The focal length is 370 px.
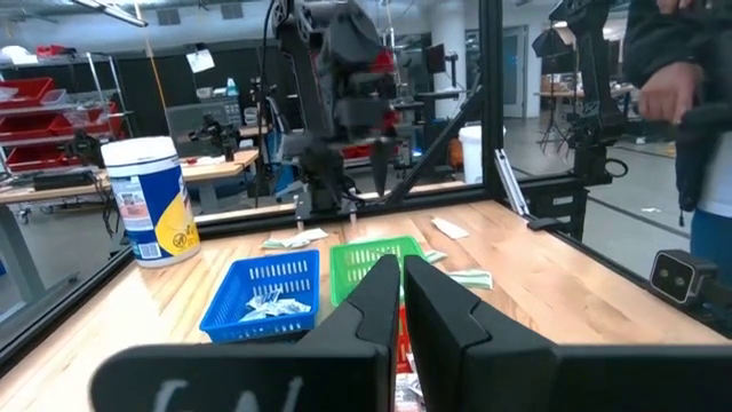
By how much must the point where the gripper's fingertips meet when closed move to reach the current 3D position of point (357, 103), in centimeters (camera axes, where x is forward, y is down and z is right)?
(35.5, -15.2, -2.5)

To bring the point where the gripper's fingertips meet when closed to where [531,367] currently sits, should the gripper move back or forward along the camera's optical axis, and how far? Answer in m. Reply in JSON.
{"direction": "back", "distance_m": 0.069}

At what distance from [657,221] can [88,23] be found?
4899mm

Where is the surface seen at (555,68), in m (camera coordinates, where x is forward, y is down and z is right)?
(3.505, -1.351, 1.774)

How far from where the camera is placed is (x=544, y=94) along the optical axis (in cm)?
355.2

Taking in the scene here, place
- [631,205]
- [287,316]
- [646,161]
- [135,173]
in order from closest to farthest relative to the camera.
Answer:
[287,316]
[135,173]
[631,205]
[646,161]

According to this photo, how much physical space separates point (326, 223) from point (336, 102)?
1.030ft

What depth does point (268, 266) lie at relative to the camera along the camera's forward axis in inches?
18.79

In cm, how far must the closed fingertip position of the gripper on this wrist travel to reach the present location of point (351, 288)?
36.7

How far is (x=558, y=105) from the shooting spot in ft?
11.463

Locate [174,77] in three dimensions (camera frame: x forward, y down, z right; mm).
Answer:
(3302, -1191, -1750)

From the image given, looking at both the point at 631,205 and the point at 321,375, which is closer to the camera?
the point at 321,375

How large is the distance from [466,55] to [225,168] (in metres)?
2.878

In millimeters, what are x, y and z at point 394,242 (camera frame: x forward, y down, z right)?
(492, 43, 33)

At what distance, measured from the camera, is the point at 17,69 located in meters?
3.037

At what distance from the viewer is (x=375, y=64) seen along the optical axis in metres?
0.444

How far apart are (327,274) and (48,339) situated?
1.124 feet

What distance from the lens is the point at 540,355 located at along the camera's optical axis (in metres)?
0.039

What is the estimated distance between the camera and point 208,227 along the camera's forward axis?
0.732 metres

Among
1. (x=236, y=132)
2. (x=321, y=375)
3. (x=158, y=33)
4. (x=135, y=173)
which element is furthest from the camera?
(x=158, y=33)

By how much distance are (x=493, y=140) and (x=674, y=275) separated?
0.427m

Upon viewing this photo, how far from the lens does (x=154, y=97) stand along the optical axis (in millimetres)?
3279

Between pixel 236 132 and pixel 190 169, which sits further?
pixel 236 132

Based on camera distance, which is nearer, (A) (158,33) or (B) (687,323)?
(B) (687,323)

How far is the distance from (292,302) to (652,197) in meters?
3.399

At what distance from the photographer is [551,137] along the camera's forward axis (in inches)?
132.36

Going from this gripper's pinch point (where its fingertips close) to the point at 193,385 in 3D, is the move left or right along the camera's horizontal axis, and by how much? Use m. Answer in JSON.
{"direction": "left", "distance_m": 0.027}
